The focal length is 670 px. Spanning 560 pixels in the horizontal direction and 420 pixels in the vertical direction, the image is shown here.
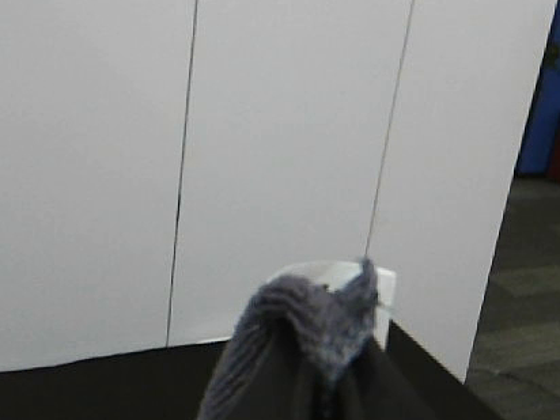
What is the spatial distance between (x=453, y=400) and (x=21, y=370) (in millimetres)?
677

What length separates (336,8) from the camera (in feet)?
3.598

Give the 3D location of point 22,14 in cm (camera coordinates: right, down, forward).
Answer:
(-33.9, -25.9, 89.9)

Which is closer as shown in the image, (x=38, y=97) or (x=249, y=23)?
(x=38, y=97)

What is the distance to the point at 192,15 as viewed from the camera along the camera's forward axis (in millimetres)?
998

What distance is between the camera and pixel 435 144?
4.252 feet

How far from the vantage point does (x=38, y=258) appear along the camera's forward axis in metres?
1.025

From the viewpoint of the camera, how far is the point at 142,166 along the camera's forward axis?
104.3 cm

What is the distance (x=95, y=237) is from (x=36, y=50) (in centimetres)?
29.1

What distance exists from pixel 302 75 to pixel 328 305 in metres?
1.031

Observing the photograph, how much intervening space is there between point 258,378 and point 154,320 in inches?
42.63

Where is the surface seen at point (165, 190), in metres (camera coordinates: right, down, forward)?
(-0.182, -0.031, 1.074)

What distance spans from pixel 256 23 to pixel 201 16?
3.53 inches

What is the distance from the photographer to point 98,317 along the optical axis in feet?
3.602

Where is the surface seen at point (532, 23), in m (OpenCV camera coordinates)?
(0.502, -0.371, 1.307)

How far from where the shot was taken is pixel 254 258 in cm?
119.2

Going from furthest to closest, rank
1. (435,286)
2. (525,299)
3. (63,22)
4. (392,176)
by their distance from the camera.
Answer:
1. (525,299)
2. (435,286)
3. (392,176)
4. (63,22)

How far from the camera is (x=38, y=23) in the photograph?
0.911 metres

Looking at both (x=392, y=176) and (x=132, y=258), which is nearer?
(x=132, y=258)

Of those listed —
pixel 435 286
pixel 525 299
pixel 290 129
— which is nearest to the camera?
pixel 290 129

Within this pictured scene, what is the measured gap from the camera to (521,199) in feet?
14.037

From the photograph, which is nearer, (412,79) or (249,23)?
(249,23)

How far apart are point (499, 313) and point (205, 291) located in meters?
1.923
